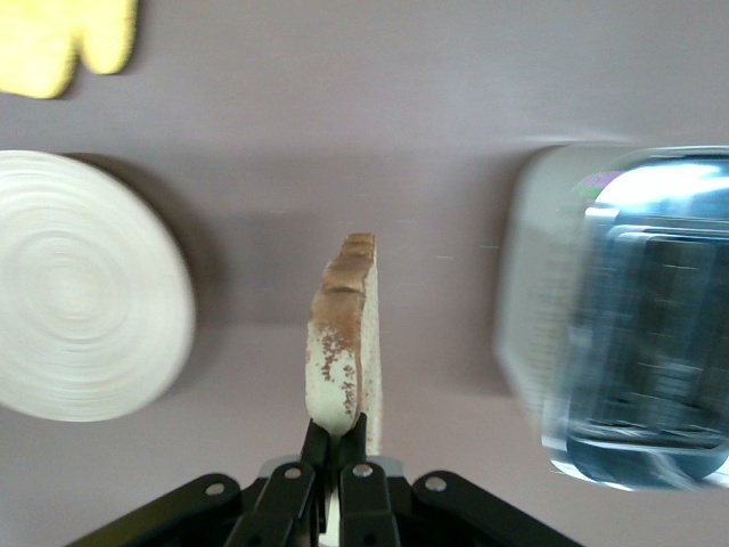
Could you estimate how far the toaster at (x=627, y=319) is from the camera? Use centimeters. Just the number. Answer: 30
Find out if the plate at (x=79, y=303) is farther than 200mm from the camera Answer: yes
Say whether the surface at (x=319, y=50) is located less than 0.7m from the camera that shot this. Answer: yes
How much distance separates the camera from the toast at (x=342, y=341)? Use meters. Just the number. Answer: 0.14
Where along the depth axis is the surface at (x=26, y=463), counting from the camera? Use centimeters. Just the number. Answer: 59
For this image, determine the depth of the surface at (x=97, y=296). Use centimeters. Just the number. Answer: 48
